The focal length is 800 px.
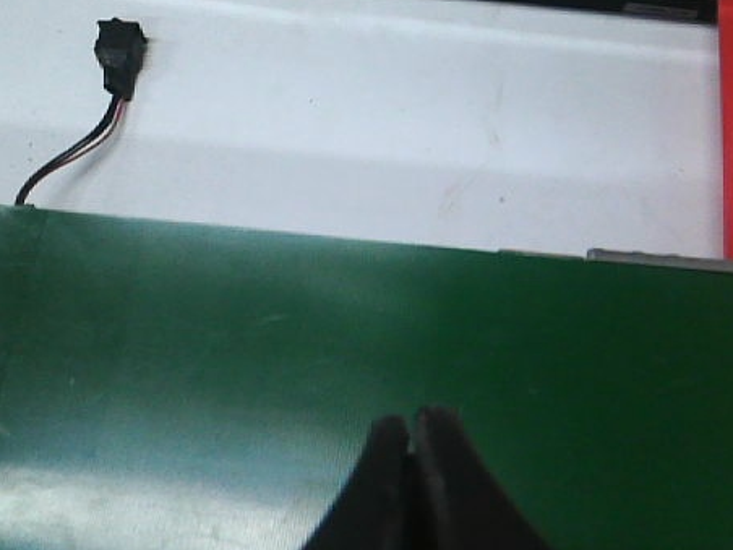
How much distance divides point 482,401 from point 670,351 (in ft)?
0.23

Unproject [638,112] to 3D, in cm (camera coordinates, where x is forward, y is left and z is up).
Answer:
(39.3, -13.6, 8.1)

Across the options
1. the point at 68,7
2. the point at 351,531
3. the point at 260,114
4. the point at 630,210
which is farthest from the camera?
the point at 68,7

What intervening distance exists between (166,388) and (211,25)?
21.8 cm

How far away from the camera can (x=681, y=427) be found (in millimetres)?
271

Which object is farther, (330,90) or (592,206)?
(330,90)

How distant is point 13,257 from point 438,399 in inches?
6.40

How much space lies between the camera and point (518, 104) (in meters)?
0.40

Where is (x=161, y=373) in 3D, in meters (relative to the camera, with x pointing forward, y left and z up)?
(0.283, 0.071, -0.034)

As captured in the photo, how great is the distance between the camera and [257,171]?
0.39 metres

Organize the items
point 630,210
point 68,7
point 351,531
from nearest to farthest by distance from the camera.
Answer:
point 351,531, point 630,210, point 68,7

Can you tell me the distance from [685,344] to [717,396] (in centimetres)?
2.0

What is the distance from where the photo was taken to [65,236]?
0.989 feet

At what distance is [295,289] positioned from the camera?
0.958ft

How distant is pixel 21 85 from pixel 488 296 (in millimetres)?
267

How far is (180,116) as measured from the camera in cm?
39.9

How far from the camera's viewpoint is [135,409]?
11.00 inches

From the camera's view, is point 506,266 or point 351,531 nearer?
point 351,531

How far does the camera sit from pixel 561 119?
1.288 feet

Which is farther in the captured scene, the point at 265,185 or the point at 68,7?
the point at 68,7

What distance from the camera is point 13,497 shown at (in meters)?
0.27

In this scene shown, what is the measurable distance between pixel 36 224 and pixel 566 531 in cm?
21.7

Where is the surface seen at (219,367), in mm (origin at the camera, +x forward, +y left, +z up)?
(284, 51, -32)
